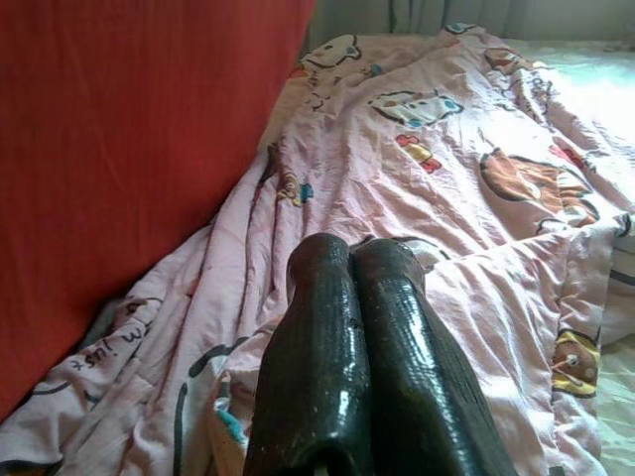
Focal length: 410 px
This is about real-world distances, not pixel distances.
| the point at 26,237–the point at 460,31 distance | 49 inches |
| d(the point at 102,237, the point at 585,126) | 35 inches |
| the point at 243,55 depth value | 16 inches |
